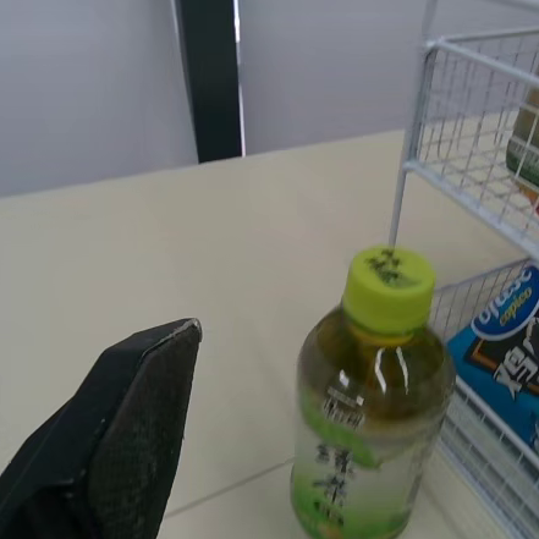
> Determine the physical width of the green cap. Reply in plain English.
The green cap is roughly 1.1in across.
